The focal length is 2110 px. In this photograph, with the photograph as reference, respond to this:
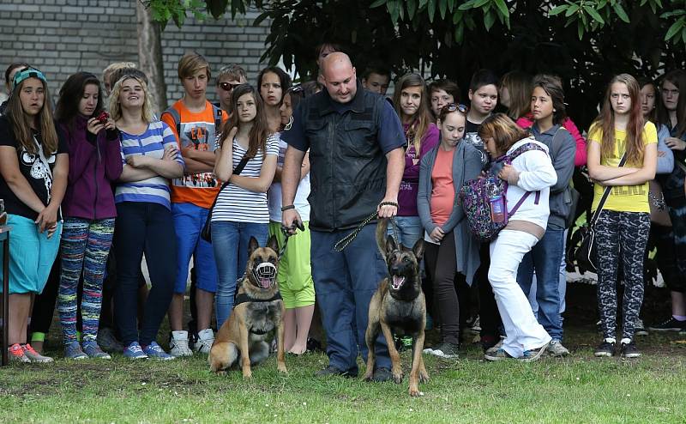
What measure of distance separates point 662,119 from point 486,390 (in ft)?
17.7

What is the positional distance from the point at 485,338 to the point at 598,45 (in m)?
3.90

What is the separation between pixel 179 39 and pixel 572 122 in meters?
20.2

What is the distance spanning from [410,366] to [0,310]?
316 cm

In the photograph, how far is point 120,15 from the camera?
38.2 m

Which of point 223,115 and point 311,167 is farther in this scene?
point 223,115

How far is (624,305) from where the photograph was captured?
16.8 meters

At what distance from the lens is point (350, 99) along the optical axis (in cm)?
1386

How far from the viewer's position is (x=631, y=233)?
643 inches

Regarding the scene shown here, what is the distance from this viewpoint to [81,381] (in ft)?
46.4

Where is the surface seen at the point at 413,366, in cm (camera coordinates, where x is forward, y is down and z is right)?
(1340, 98, 45)

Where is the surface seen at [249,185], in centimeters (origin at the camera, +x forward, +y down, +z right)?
(1619, -20, -72)

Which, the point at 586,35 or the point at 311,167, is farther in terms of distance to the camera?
the point at 586,35

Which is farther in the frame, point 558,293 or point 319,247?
point 558,293

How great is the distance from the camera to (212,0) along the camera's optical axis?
728 inches

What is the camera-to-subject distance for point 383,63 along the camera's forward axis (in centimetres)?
1945

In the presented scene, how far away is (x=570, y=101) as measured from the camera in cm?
2041

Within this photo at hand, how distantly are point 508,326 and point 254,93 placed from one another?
2667mm

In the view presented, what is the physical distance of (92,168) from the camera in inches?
629

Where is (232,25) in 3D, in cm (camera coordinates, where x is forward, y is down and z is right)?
(3794, -336, -198)

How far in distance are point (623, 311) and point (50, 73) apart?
74.3ft
